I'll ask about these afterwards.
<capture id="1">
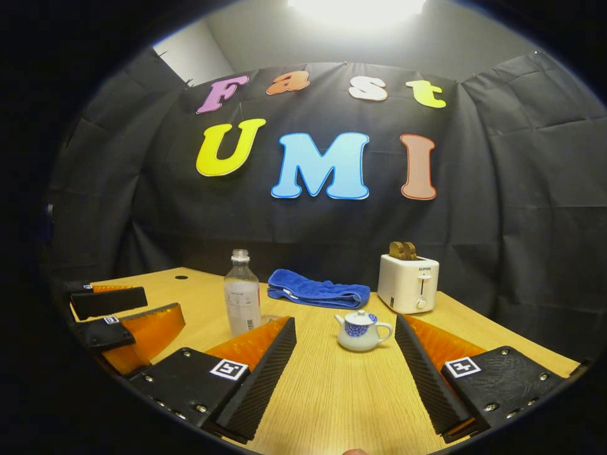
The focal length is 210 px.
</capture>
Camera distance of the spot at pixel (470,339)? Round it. 9 inches
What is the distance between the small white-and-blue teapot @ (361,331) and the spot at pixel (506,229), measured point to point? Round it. 25 inches
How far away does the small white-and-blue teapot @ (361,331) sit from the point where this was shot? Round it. 11 inches
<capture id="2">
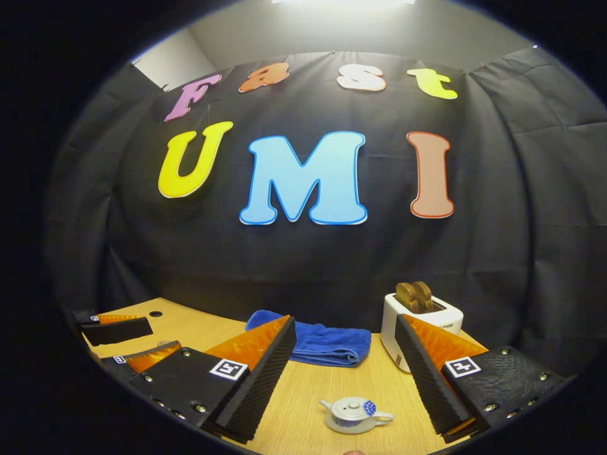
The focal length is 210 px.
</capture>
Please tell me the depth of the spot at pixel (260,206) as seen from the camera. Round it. 21 inches
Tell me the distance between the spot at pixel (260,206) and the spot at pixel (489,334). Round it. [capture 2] 33 inches
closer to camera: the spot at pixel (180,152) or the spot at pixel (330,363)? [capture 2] the spot at pixel (330,363)
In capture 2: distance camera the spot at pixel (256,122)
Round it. 23 inches
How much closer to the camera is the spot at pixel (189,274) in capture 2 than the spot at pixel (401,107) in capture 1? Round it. 5 inches
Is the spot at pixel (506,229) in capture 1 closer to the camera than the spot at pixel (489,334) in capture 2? no
